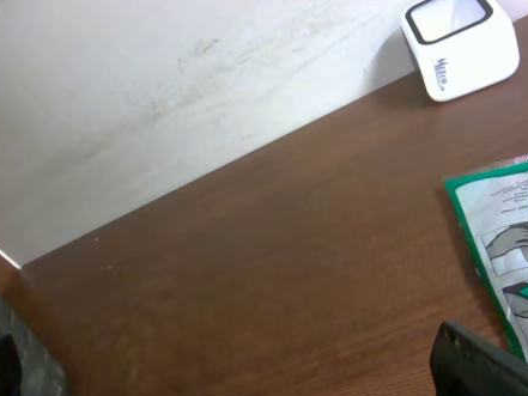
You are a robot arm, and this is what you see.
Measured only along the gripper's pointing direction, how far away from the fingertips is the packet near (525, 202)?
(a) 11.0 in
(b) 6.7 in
b

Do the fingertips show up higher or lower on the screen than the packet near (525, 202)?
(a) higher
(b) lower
b

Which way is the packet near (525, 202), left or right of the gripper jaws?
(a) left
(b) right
b

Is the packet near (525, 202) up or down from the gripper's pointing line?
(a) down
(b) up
a

